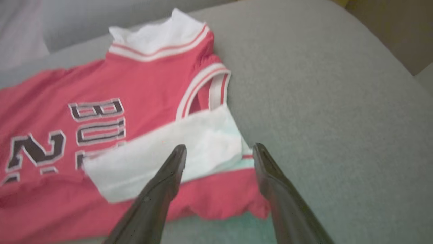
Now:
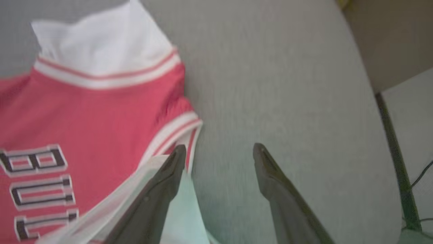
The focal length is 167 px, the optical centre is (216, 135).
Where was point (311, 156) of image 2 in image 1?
[371, 145]
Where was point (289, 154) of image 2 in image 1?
[345, 146]
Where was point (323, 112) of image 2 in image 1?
[368, 94]
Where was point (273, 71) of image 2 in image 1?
[300, 66]
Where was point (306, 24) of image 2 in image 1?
[319, 18]
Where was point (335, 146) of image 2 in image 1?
[395, 128]
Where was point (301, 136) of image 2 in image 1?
[353, 124]
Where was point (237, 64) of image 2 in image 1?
[261, 69]
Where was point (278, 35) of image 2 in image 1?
[294, 34]
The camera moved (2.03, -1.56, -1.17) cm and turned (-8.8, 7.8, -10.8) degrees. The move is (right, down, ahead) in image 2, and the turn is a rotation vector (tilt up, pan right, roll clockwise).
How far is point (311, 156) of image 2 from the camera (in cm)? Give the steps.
Same point in image 1: (371, 145)
Lens distortion: too large to triangulate
Estimated depth ≈ 20.5 cm
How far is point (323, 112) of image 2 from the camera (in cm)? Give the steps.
Same point in image 1: (368, 94)
Lens distortion: too large to triangulate
Estimated depth ≈ 22.4 cm
